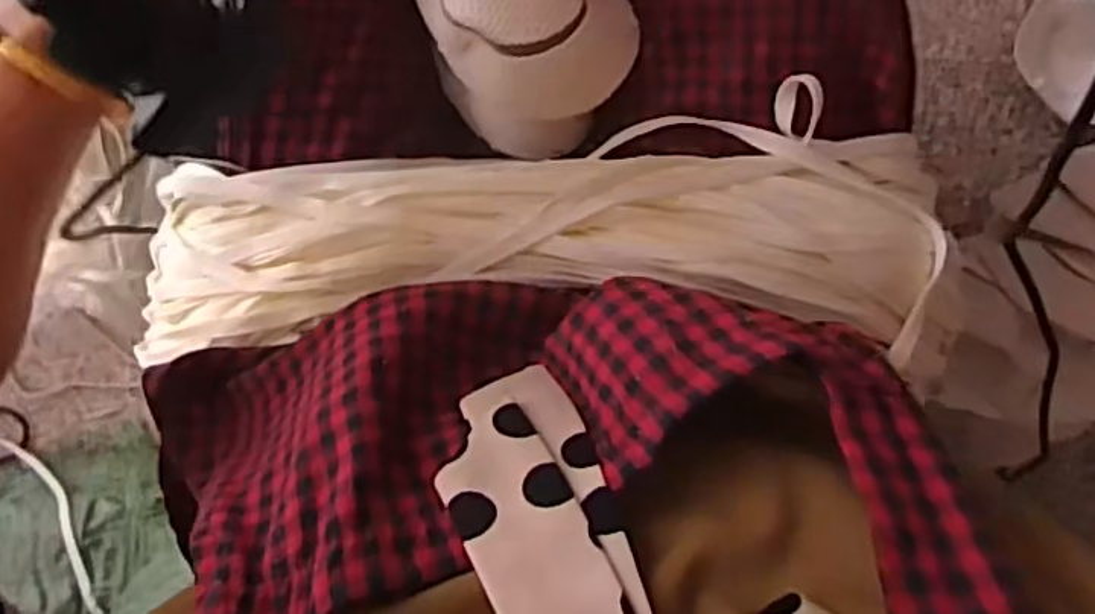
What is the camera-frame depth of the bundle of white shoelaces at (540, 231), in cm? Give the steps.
Edge pixels: (160, 221), (946, 237)
Actual span across the view ≈ 33.7 cm
Apparent span = √((946 - 160)² + (237 - 221)²) = 786 px
Focal length ≈ 910 px
Depth = focal length × actual span / apparent span = 910 × 33.7 / 786 = 39.0 cm
